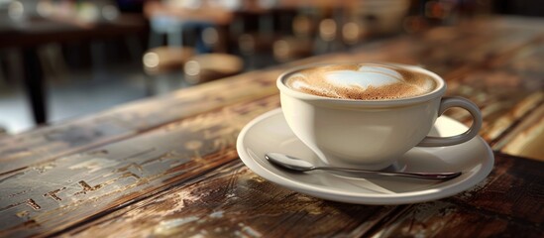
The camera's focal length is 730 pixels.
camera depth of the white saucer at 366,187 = 432 millimeters
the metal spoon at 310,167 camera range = 445 millimeters
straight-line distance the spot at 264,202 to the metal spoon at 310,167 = 37 millimeters
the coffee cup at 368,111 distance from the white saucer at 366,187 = 46 millimeters
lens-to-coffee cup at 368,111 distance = 420 millimeters
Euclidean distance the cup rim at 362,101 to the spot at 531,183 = 131 millimeters
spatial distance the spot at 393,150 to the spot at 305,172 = 55 millimeters
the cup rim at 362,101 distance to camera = 416 millimeters
